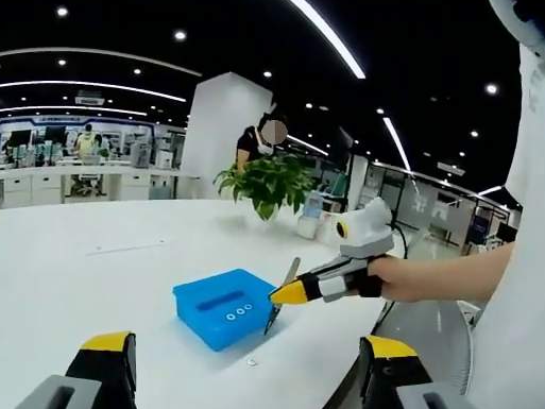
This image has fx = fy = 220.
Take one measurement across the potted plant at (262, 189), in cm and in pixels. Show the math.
Actual size ≈ 34.3 cm
Edges: (232, 197), (310, 178)
Size in pixels = √((310 − 232)² + (197 − 178)²) = 80 px
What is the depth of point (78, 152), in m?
3.822
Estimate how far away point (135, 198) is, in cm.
257.2
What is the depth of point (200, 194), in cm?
343.5
